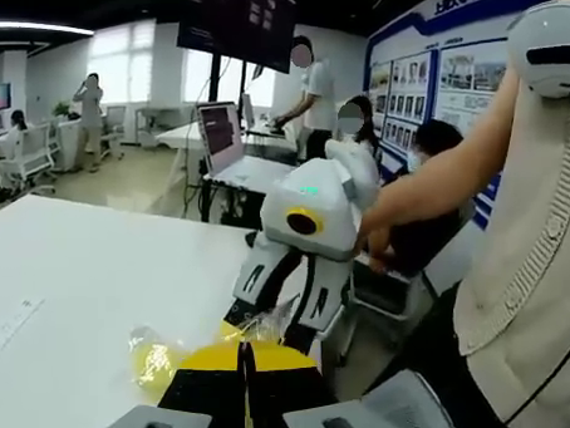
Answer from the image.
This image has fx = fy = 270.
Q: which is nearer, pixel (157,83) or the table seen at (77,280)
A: the table seen at (77,280)
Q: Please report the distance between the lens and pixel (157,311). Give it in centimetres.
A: approximately 44.7 centimetres
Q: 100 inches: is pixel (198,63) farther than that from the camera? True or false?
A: true
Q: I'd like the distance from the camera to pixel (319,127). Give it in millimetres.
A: approximately 2275 millimetres
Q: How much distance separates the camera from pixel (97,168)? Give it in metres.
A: approximately 3.370 metres
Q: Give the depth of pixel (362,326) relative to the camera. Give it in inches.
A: approximately 59.0 inches
